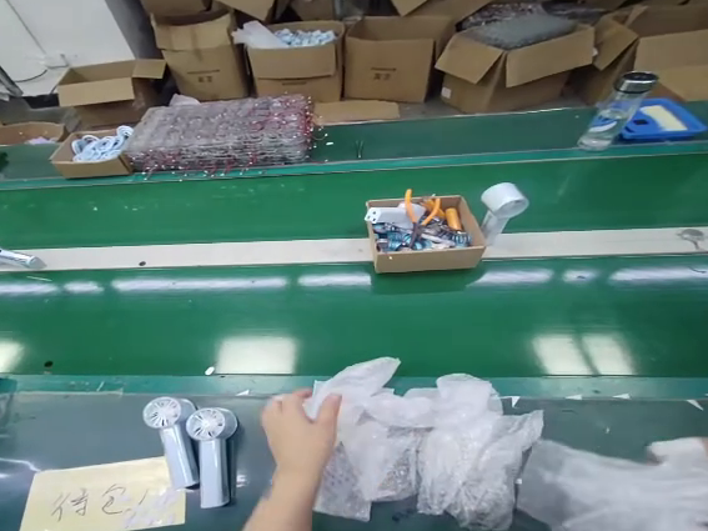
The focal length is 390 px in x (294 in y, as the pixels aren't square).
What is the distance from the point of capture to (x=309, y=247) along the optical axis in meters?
0.810

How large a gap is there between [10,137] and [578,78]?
309.2 cm

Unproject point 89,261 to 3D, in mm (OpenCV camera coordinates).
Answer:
(-579, -12, 795)

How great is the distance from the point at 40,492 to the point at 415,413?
21.68 inches

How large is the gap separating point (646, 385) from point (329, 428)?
1.709 feet

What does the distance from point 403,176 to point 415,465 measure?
899 mm

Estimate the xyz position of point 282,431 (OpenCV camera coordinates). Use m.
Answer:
(-0.078, 0.238, 0.395)

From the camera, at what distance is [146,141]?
0.996 m

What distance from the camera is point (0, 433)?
0.522 meters

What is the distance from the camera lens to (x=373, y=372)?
0.565 metres

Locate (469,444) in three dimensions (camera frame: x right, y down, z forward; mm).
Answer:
(149, 312, 507)

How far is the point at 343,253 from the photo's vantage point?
771 millimetres

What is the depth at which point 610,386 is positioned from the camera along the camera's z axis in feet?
2.059

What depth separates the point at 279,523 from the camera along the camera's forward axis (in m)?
0.311

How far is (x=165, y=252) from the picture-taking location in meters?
0.866

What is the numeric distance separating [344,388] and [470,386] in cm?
17.7

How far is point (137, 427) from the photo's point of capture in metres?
0.567
